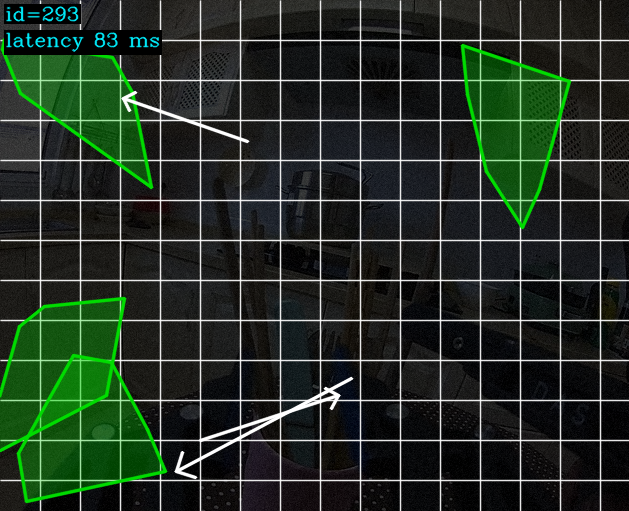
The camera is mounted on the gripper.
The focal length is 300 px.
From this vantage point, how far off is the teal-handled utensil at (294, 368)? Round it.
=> 19cm
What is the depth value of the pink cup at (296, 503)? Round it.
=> 13cm
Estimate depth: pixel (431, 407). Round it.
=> 38cm
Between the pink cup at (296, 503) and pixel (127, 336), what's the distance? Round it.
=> 117cm
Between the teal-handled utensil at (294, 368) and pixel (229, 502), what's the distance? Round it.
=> 14cm
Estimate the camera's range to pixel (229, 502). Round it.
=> 17cm
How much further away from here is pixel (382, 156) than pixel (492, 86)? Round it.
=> 49cm
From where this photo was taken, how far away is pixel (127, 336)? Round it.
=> 100cm
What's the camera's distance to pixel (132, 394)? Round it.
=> 103cm
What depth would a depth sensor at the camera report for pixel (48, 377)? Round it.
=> 64cm
